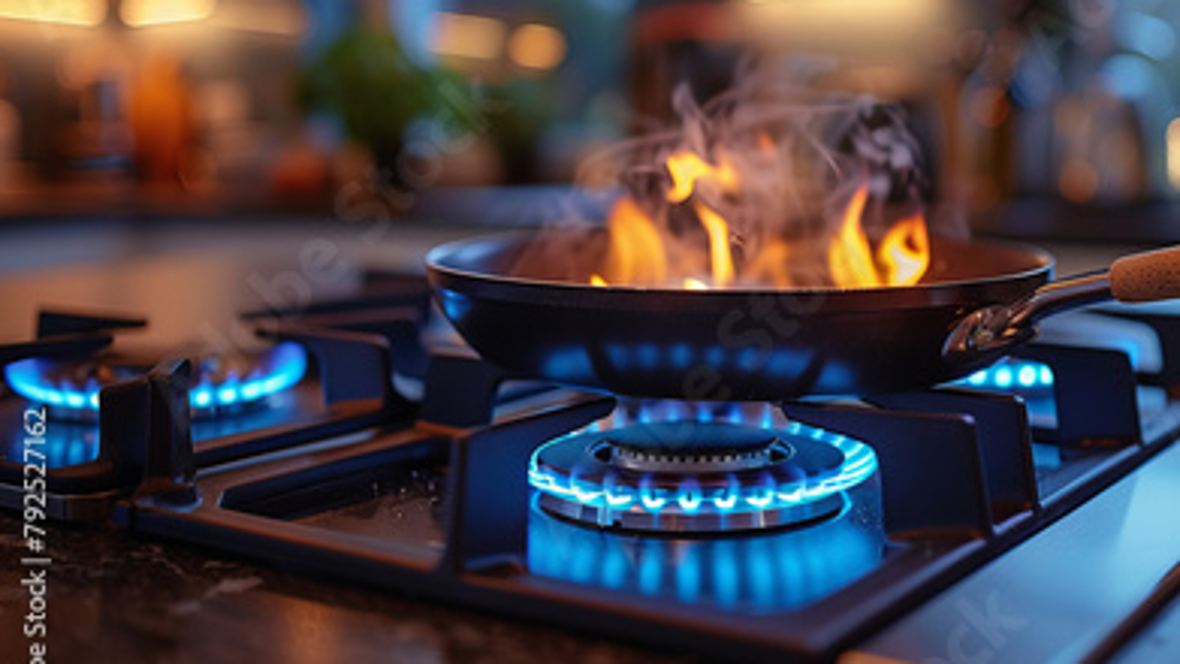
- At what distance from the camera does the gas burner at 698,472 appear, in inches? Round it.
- Roughly 27 in.
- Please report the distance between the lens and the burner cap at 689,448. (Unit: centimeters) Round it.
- Roughly 69 cm.
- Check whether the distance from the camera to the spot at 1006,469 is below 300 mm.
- No.
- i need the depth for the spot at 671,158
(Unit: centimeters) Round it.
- Roughly 82 cm.
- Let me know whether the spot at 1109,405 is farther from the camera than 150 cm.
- No.
